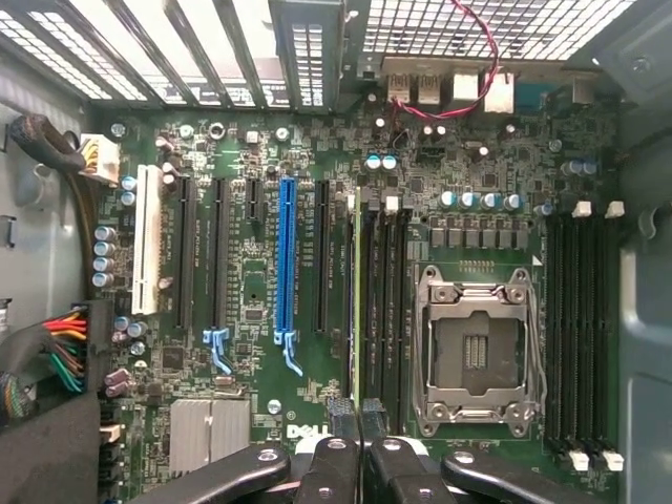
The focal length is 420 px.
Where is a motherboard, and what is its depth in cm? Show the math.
Position in the image: (292, 263)
Edges: (100, 297), (616, 298)
Size in pixels = √((616 - 100)² + (298 - 297)²) = 516 px
Real size ≈ 31.6 cm
Depth = focal length · real size / size in pixels = 420 · 31.6 / 516 = 25.7 cm
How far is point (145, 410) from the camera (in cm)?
24.5
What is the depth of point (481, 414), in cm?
24.6
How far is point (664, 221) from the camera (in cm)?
22.7
